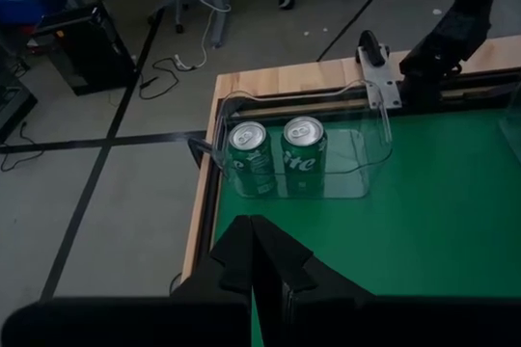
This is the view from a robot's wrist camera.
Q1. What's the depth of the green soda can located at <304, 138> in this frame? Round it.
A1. It's 43 centimetres away.

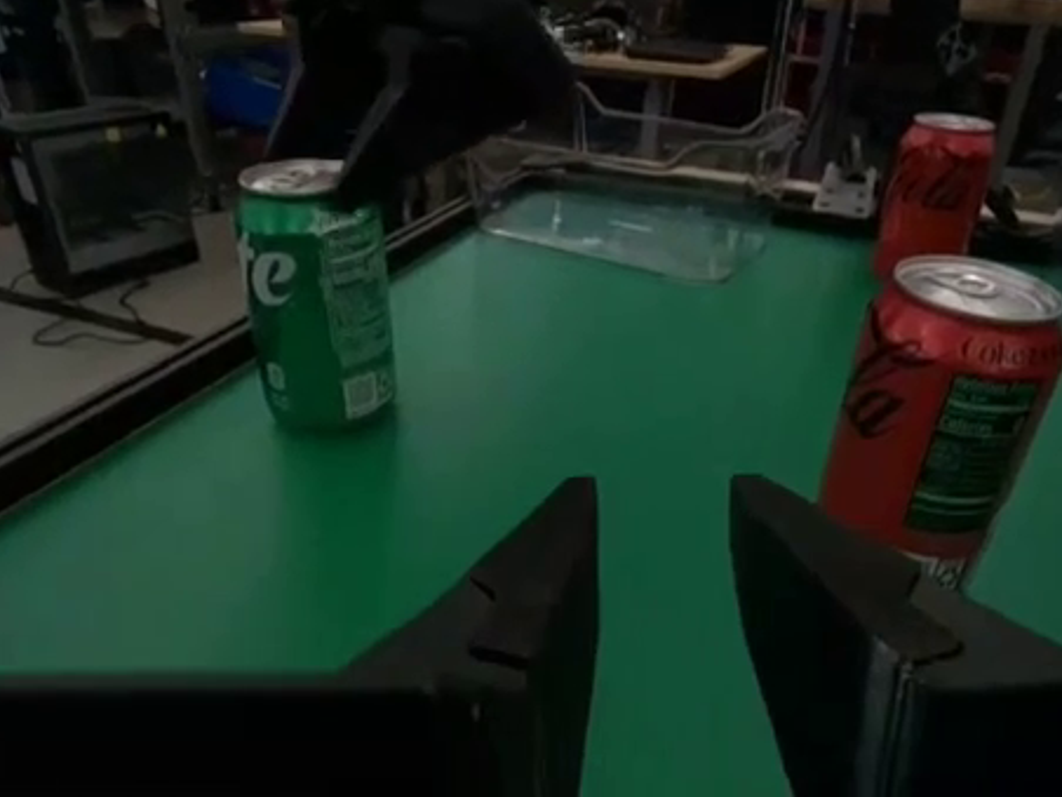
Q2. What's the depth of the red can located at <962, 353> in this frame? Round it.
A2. It's 23 centimetres away.

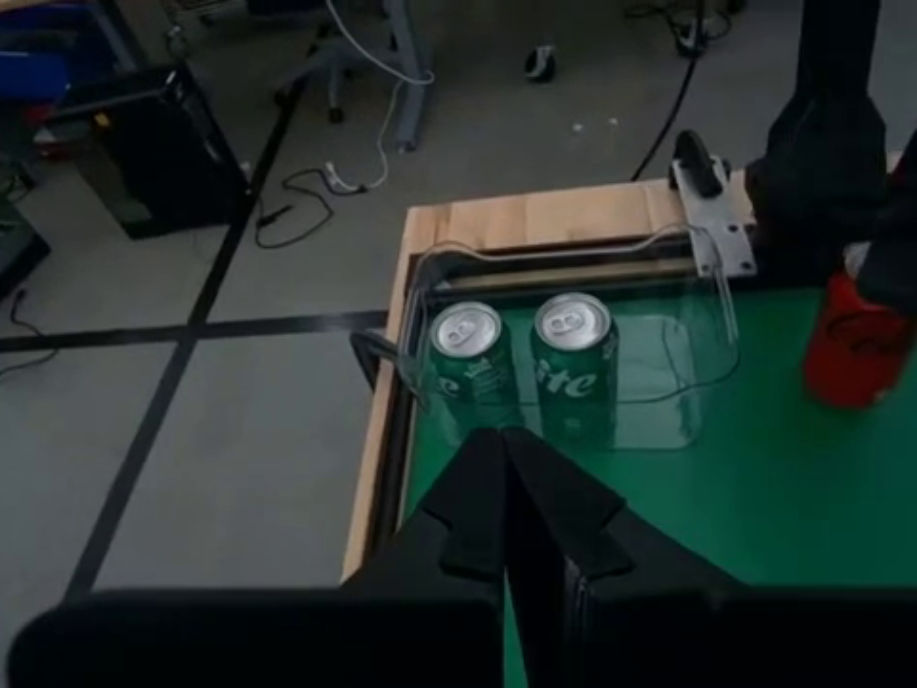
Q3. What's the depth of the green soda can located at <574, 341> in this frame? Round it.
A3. It's 45 centimetres away.

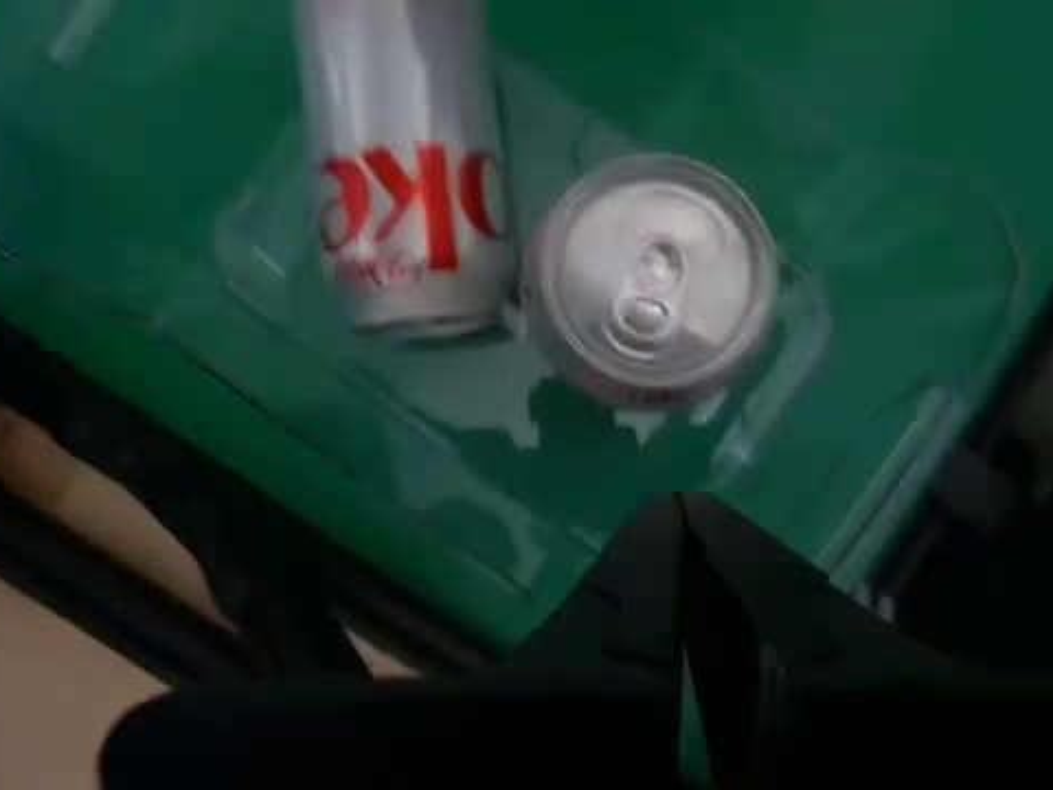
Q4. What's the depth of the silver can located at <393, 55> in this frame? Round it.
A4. It's 23 centimetres away.

